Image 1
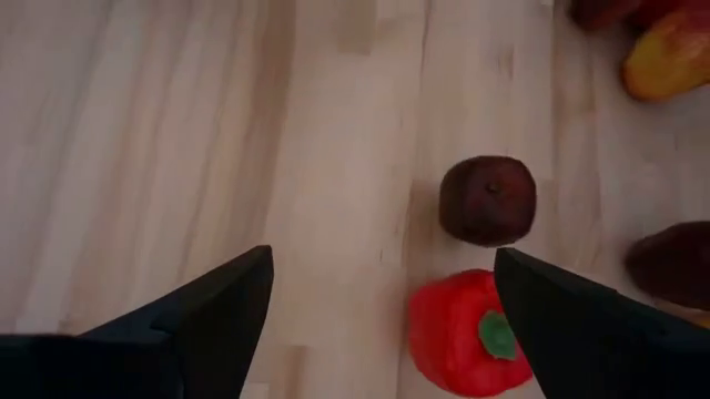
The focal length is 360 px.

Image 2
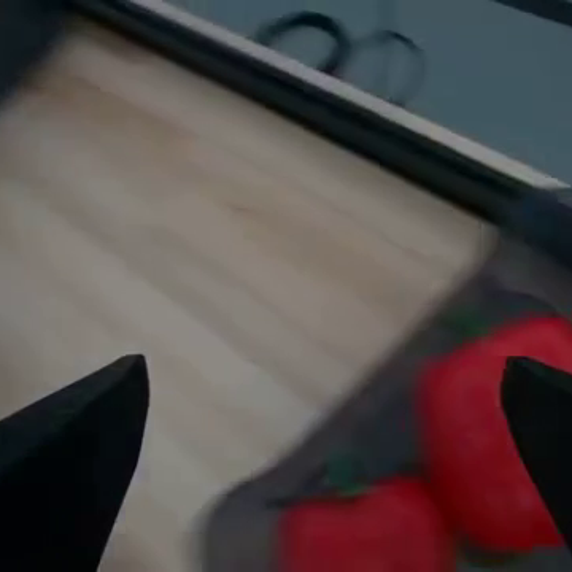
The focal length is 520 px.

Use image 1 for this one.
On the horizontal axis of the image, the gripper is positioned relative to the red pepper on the left.
